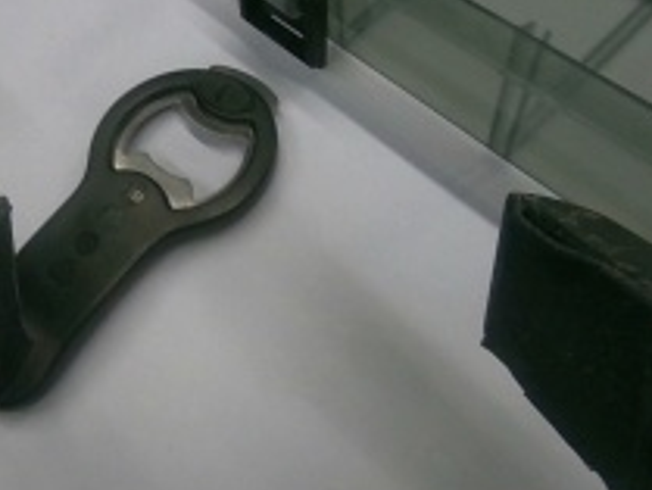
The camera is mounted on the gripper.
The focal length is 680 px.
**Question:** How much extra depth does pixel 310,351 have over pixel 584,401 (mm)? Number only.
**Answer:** 58

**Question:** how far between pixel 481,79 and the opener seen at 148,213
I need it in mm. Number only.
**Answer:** 75

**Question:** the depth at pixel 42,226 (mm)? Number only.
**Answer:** 149

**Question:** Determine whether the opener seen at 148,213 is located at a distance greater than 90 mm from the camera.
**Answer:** Yes

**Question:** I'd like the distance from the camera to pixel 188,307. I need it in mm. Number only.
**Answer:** 151

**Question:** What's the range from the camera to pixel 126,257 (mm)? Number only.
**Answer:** 146

